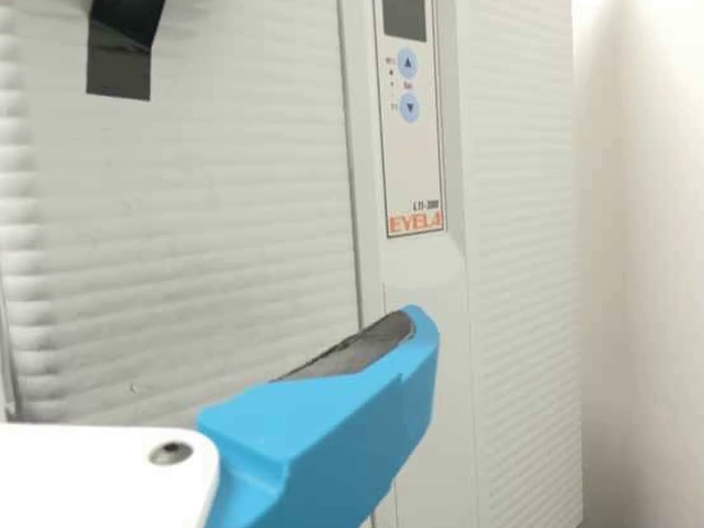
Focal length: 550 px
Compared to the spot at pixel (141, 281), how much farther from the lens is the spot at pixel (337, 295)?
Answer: 4 cm
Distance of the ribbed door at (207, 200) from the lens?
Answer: 15 cm
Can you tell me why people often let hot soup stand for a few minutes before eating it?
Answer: They let it cool a little so that it doesn't burn their mouth.
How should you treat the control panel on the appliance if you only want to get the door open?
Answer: Keep clear of the buttons so that you don't change any settings by accident.
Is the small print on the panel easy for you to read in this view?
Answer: No, the image is rather soft, so the smallest print beside the buttons is hard to make out.
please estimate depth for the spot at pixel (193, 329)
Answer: 15 cm
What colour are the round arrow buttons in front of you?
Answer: Light blue
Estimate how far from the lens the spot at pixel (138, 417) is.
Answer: 15 cm
